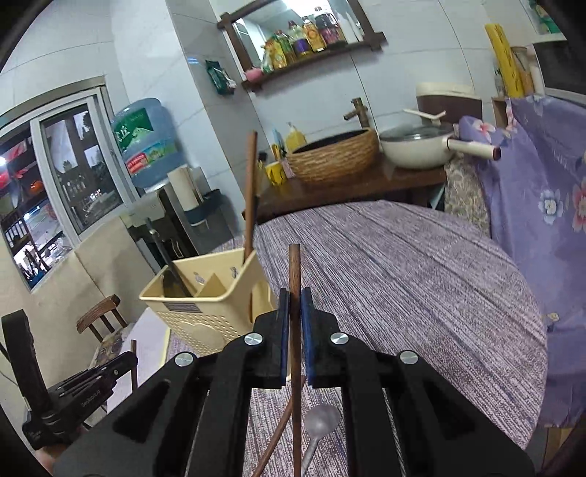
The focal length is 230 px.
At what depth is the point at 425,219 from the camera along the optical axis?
408 mm

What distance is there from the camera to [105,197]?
2.683 ft

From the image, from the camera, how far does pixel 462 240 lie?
310 millimetres

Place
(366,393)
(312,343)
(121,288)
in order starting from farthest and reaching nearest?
(121,288) > (312,343) > (366,393)

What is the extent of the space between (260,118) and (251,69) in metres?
0.301

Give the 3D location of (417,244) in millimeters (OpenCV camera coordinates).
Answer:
(218, 13, 356)

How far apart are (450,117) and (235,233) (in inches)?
42.58

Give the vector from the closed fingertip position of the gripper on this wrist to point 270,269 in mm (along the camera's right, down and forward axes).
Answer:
(-49, 29, 331)

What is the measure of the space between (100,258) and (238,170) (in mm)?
762

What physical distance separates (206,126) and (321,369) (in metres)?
0.978

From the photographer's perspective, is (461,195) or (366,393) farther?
(461,195)

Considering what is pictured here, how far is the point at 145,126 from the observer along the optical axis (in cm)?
69.0

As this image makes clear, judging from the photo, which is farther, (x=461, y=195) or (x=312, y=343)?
(x=461, y=195)

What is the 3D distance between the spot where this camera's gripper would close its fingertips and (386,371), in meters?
0.074

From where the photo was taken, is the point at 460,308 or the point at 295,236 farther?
the point at 295,236

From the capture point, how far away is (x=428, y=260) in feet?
1.024

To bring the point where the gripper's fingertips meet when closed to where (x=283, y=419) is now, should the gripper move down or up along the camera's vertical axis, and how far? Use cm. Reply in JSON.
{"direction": "down", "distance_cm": 15.8}

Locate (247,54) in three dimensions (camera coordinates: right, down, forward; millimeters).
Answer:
(-251, -995, 910)

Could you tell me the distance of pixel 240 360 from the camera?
6.4 cm

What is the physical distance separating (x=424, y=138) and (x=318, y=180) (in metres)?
0.404

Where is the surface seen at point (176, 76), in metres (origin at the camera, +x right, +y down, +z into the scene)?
(-0.517, -0.707, 0.706)

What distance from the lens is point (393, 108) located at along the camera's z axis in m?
0.877

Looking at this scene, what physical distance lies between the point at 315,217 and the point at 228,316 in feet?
1.503

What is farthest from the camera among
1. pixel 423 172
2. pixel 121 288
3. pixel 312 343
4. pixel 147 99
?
pixel 121 288

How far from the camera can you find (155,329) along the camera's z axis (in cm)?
39.5

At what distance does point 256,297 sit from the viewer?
7.78 inches

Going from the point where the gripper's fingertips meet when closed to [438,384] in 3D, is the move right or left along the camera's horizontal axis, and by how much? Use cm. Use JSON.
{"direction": "right", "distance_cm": 4.3}
